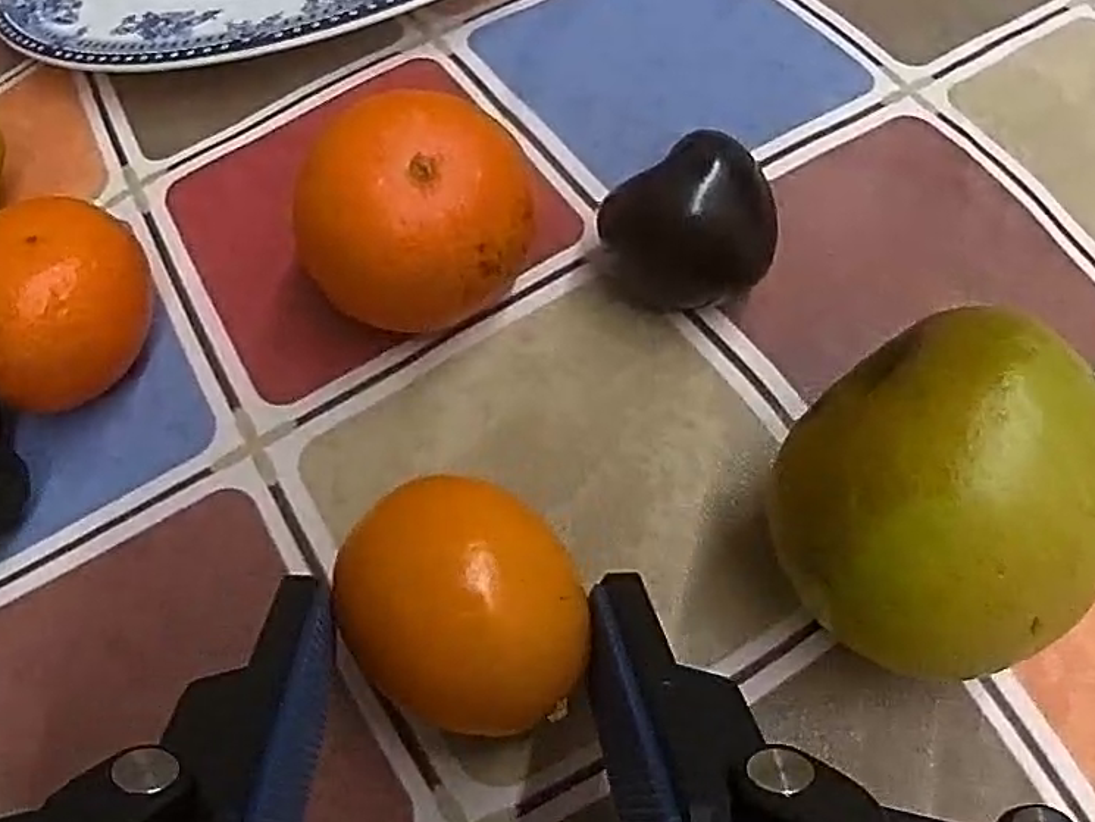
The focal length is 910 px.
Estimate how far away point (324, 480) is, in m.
0.150
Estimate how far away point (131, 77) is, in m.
0.217
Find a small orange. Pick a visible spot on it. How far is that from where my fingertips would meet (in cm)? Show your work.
Where the fingertips would meet: at (467, 607), depth ≈ 12.9 cm
Small orange: at (462, 606), depth ≈ 10.7 cm
Forward = object depth − fingertip depth = 10.7 − 12.9 = -2.2 cm
Right of the fingertips ≈ -0.1 cm
Down from the fingertips ≈ -0.6 cm
Straight-line distance = √(forward² + right² + down²) = √((-2.2)² + (-0.1)² + (-0.6)²) = 2.3 cm
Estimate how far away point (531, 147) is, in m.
0.180
